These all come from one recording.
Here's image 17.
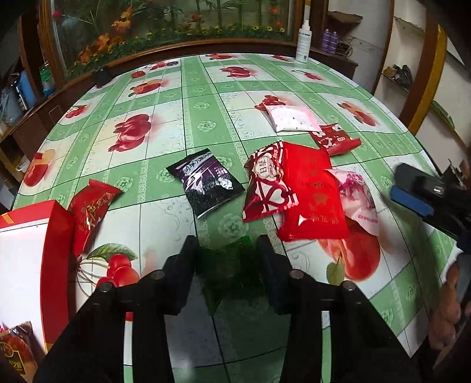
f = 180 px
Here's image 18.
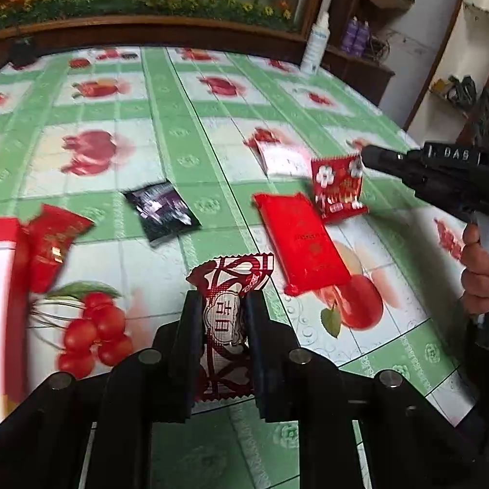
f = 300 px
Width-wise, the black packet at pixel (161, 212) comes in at 3.9 centimeters.
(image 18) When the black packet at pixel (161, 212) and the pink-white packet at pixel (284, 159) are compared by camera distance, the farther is the pink-white packet.
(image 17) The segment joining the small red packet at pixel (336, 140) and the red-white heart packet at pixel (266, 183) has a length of 11.7 centimeters.
